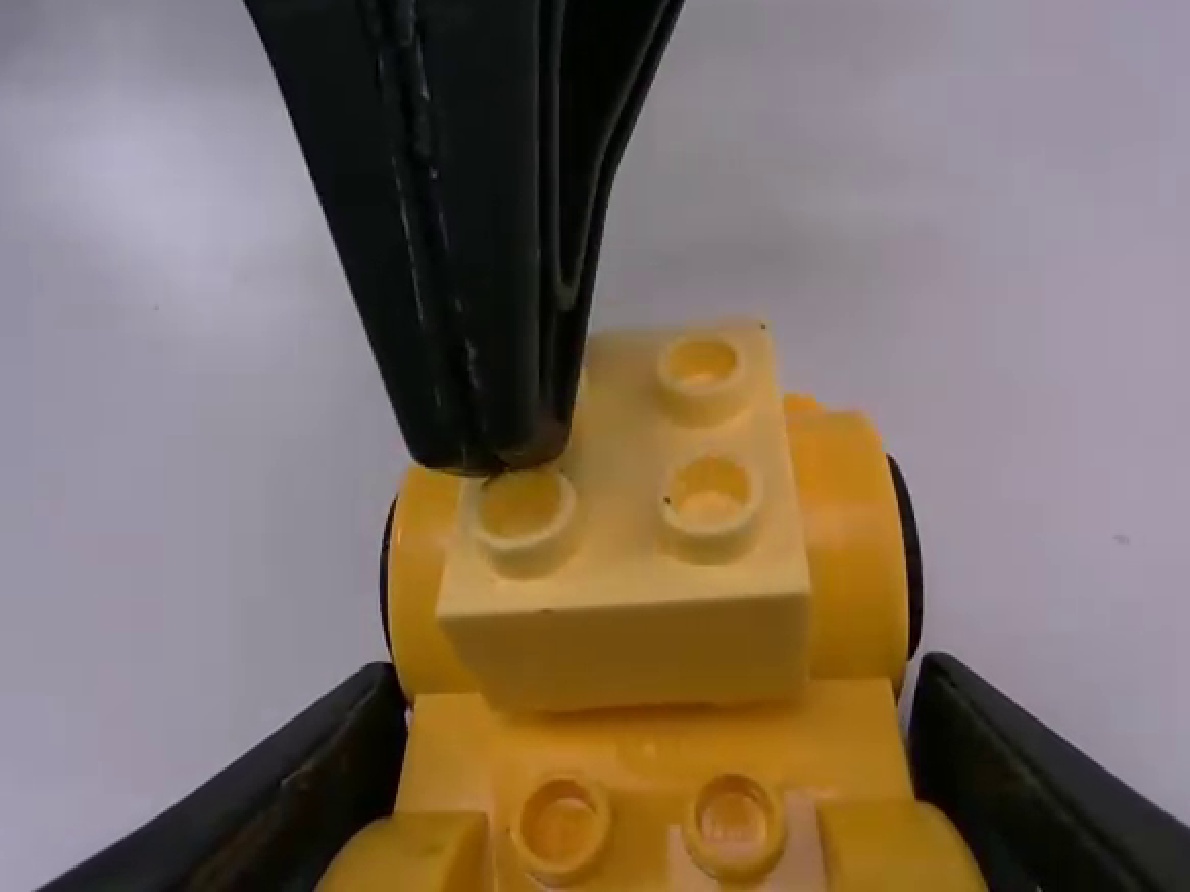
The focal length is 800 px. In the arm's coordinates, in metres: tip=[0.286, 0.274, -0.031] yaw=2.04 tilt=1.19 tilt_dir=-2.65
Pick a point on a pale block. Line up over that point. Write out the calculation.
Pale block: pixel (635, 625)
Spot straight below the gripper: (661, 705)
Gap right in the picture ≈ 0.000 m
Gap up in the picture ≈ -0.003 m
Picture right, in the arm's axes = (cos(yaw), sin(yaw)) = (cos(2.04), sin(2.04)) = (-0.452, 0.892)
Picture up, in the arm's axes = (-sin(yaw), cos(yaw)) = (-0.892, -0.452)
Move = gap right × picture right + gap up × picture up = 0.000 × (-0.452, 0.892) + (-0.003) × (-0.892, -0.452) = (0.003, 0.001) m
Target = tip + move = (0.286, 0.274) + (0.003, 0.001) = (0.289, 0.275) m
Length of the move = √(0.003² + 0.001²) = 0.003 m
Lined up to begin with (within 0.02 m)? 0.003 < 0.02, so yes
